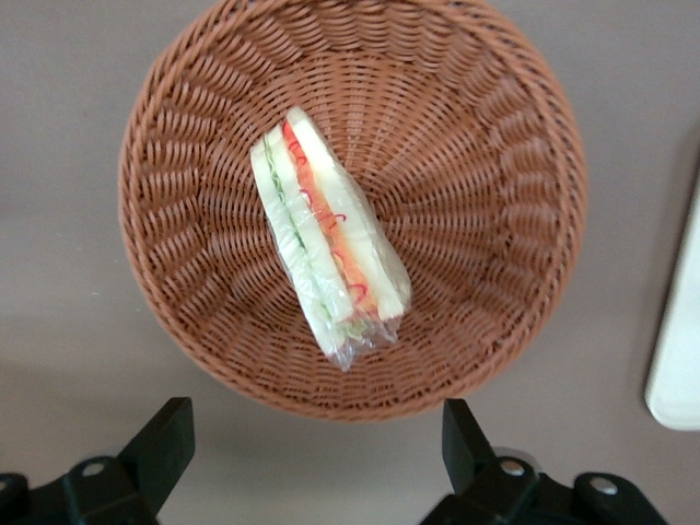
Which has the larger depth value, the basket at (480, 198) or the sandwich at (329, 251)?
basket
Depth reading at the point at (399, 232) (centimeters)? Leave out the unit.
31.3
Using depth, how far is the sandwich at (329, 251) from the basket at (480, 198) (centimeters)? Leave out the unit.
13.4
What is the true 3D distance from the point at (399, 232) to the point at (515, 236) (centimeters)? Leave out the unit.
8.1
